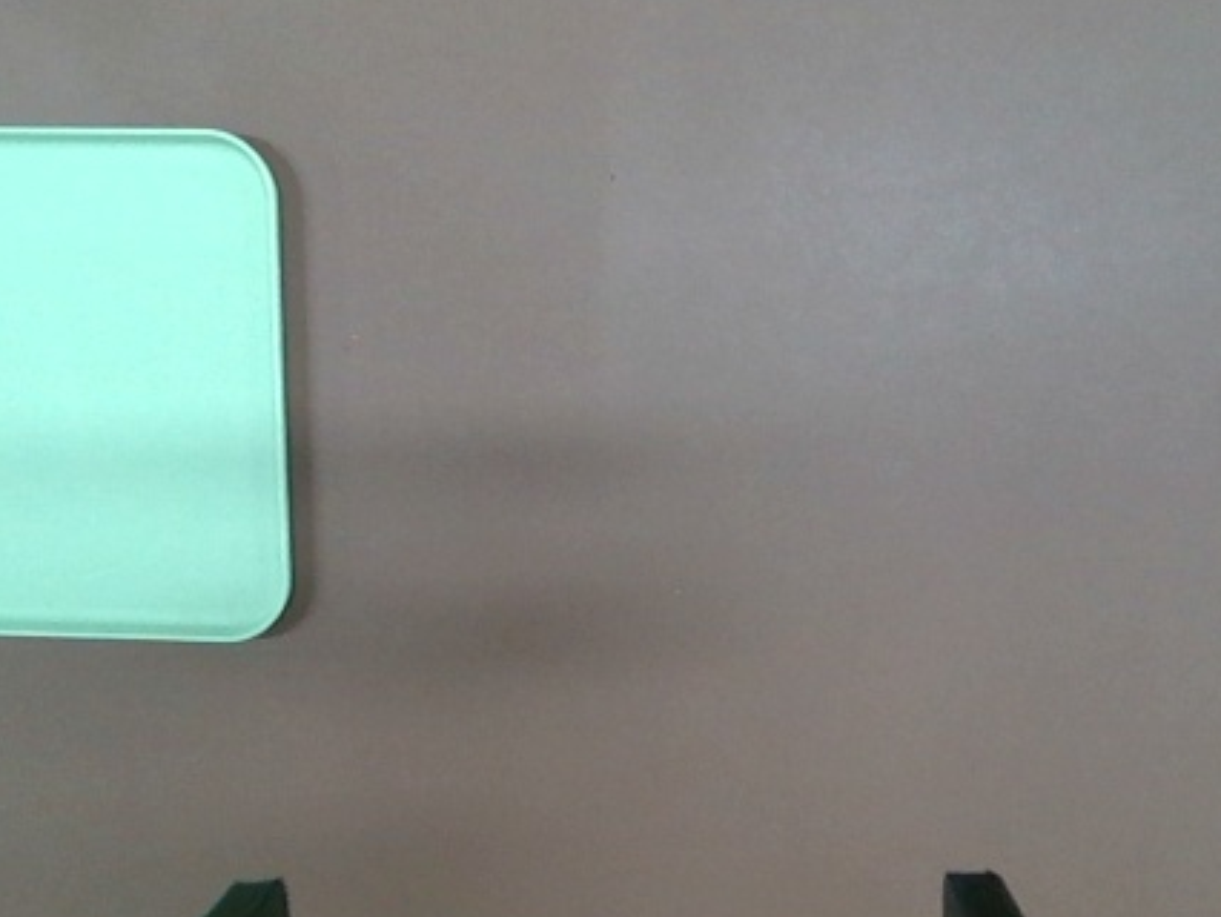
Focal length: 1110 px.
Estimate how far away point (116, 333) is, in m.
0.575
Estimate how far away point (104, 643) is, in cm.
60.5
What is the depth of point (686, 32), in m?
0.547
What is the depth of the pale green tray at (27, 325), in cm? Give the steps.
True size ≈ 26.5 cm
Edges: (28, 130), (28, 631)
Apparent size = 631 − 130 = 501 px
Distance from the camera = focal length × true size / apparent size = 1110 × 26.5 / 501 = 58.7 cm
